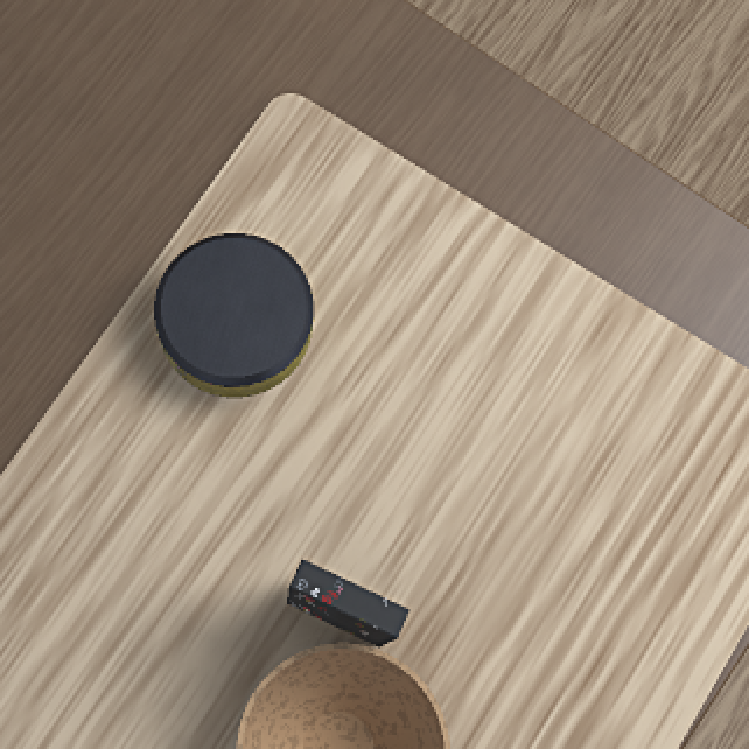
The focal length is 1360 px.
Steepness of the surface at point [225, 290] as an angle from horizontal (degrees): 0°
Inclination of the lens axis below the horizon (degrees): 76°
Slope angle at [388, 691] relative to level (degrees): 58°
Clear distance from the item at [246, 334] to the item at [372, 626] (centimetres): 10 cm
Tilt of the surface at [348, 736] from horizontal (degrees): 0°
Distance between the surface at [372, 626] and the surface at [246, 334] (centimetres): 18 cm
